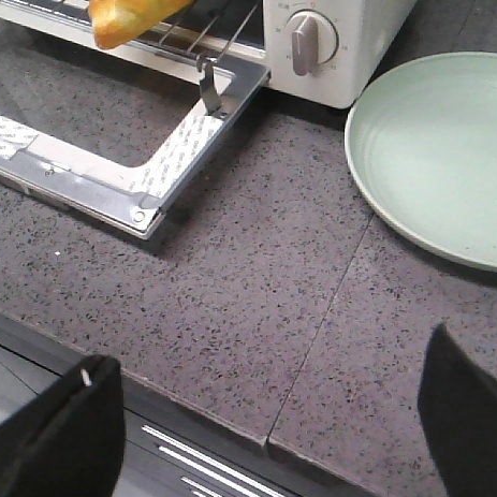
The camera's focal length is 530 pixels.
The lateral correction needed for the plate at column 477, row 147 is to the right.
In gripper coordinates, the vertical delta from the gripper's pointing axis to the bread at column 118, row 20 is 8.6 centimetres up.
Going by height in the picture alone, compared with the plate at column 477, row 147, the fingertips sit lower.
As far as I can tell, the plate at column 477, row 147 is 38.0 centimetres from the camera.
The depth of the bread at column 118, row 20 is 33.6 centimetres.
